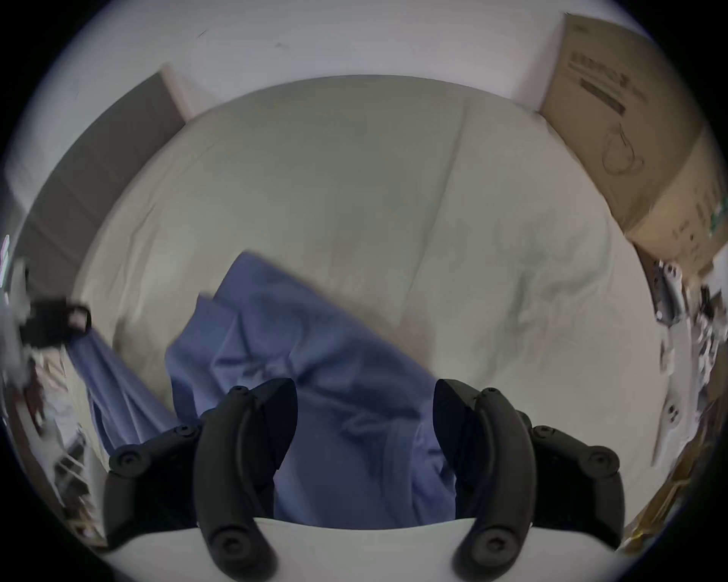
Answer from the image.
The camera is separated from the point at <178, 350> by 0.150 meters.
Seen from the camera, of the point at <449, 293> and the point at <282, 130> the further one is the point at <282, 130>.
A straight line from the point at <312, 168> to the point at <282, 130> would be 0.167 meters long.
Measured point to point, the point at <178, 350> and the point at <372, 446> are 0.190 meters apart.
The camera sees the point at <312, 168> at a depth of 0.233 meters.
